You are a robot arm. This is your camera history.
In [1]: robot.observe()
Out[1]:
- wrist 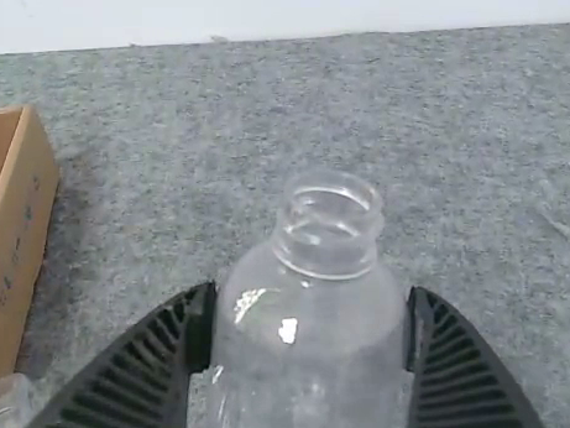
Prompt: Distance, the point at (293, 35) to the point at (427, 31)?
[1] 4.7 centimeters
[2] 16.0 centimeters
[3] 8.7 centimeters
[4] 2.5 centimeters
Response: [3]

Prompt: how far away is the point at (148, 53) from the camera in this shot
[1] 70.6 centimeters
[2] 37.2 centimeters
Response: [2]

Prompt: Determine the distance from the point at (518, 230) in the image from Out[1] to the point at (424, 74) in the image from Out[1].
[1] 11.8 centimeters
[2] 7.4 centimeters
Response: [1]

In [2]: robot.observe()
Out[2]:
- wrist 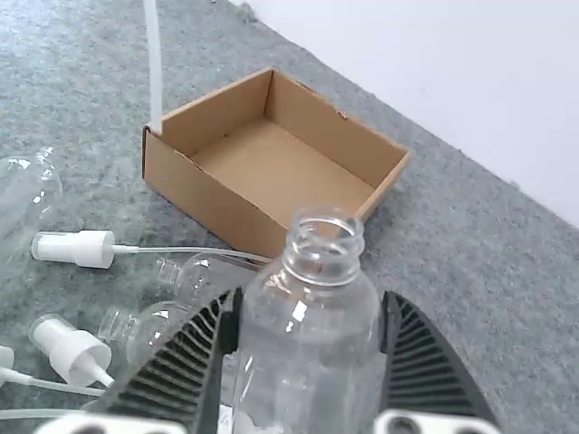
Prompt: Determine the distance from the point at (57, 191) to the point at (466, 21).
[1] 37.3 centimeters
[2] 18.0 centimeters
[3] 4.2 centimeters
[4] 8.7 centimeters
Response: [1]

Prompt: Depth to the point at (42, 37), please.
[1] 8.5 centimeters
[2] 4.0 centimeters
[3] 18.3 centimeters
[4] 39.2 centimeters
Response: [4]

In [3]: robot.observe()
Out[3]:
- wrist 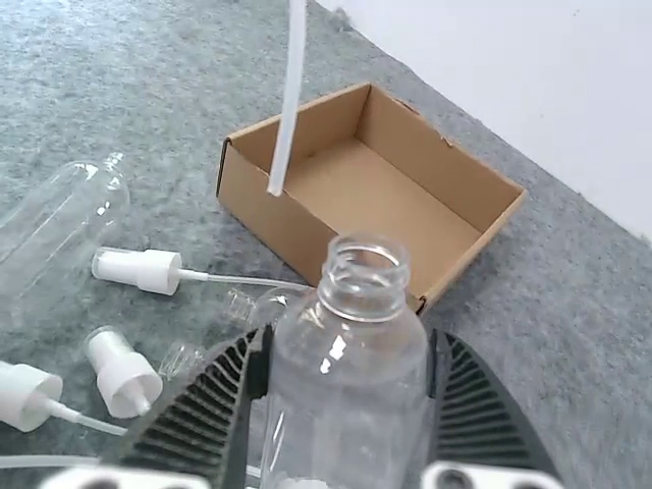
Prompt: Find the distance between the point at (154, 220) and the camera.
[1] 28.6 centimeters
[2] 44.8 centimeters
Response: [1]

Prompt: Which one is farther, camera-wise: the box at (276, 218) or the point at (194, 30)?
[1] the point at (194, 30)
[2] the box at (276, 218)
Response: [1]

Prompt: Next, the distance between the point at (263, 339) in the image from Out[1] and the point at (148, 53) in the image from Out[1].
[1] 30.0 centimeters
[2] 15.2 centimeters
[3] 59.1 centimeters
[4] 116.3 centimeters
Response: [1]

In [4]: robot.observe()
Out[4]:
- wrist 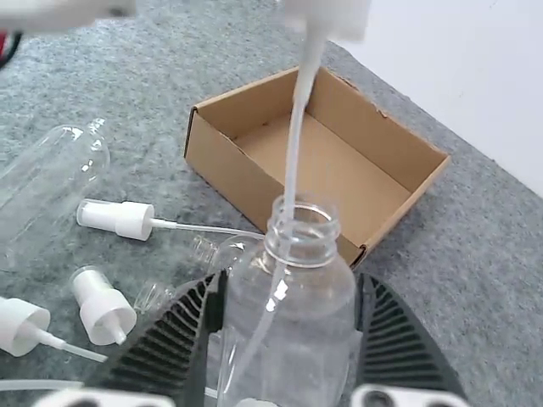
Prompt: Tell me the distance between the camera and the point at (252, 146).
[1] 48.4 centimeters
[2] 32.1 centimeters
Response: [2]

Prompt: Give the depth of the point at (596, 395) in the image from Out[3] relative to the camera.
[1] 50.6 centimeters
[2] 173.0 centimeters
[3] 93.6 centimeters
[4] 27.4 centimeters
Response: [4]

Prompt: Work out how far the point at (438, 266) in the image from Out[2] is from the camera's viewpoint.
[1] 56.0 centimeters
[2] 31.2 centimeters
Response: [2]

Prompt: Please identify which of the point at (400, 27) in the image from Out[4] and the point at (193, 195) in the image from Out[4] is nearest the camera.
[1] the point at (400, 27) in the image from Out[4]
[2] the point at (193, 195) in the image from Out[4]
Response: [2]

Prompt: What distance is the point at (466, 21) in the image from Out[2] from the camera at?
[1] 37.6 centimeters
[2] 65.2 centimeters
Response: [1]

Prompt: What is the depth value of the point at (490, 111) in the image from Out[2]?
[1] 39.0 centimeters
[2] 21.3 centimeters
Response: [1]

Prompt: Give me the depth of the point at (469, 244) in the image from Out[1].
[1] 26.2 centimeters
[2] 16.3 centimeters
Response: [1]

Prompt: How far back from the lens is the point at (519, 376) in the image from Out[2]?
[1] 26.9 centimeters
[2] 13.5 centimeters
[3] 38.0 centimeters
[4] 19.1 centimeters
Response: [1]

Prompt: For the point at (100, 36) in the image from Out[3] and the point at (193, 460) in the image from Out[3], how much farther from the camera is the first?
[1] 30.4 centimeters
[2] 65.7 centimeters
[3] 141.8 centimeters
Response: [1]

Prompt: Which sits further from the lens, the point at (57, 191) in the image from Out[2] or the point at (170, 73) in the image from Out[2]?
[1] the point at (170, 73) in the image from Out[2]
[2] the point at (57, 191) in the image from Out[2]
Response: [1]

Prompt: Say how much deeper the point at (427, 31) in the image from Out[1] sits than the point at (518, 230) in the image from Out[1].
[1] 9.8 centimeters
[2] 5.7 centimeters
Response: [1]

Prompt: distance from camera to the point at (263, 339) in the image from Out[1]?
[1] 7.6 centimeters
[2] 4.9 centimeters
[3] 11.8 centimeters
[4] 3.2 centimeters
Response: [3]

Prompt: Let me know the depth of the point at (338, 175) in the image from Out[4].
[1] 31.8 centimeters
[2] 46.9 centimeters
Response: [1]

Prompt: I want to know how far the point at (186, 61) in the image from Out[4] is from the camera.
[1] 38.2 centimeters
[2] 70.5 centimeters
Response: [1]

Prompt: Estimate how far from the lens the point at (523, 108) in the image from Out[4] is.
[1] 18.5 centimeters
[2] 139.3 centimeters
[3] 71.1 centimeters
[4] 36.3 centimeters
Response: [4]

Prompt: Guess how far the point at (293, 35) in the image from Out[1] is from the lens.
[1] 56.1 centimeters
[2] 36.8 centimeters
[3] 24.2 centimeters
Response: [2]

